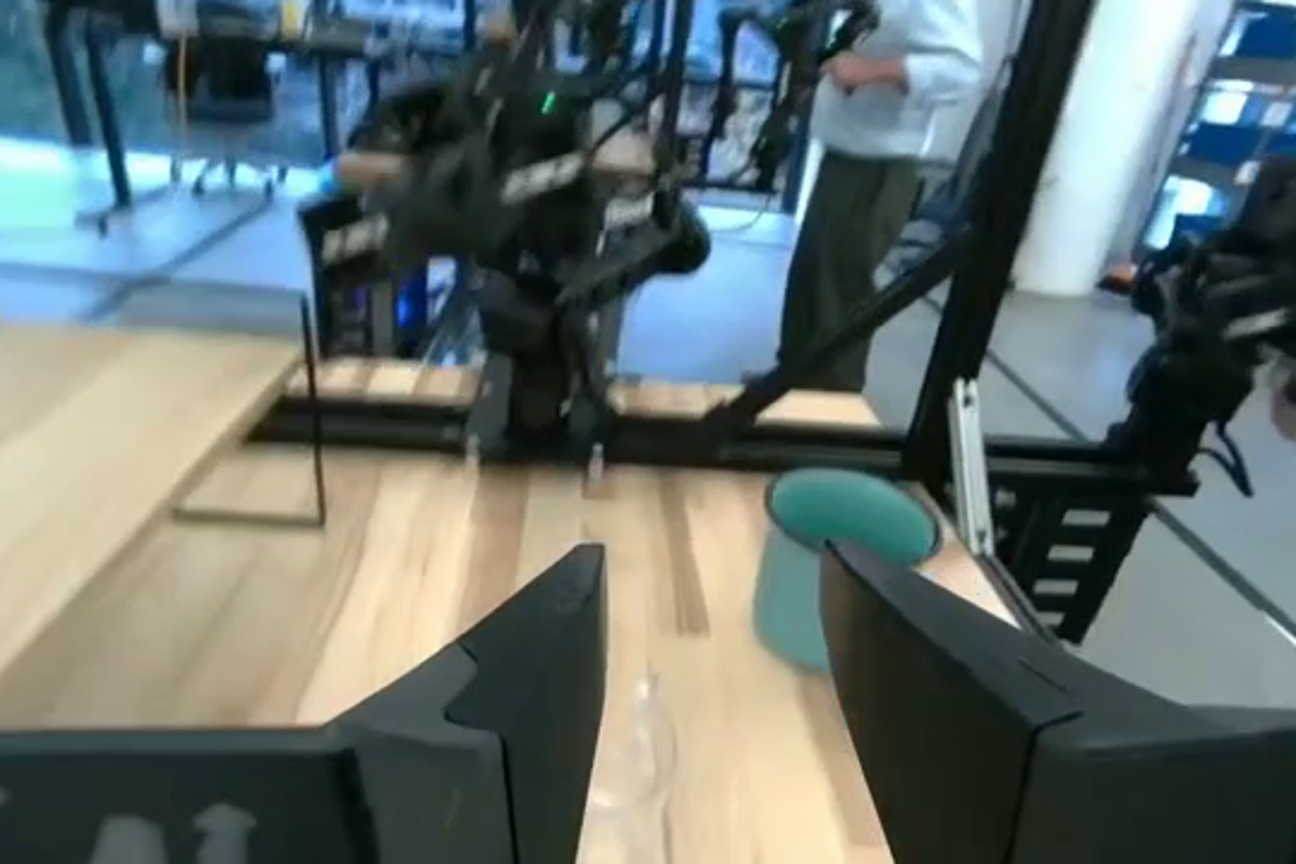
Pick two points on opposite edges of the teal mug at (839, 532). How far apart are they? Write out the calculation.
True span ~ 13.0 cm
Opposite edges: (754, 625), (886, 482)
Span in pixels = sqrt((886 - 754)**2 + (625 - 482)**2) = 195 px
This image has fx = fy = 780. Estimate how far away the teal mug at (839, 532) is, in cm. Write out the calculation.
Depth = focal length * true span / span in pixels = 780 * 13.0 / 195 = 52.0 cm
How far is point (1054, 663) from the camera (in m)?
0.069
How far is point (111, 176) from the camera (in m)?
4.081
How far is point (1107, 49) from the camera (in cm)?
359.6
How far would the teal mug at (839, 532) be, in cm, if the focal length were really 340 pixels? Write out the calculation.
Depth = focal length * true span / span in pixels = 340 * 13.0 / 195 = 22.7 cm
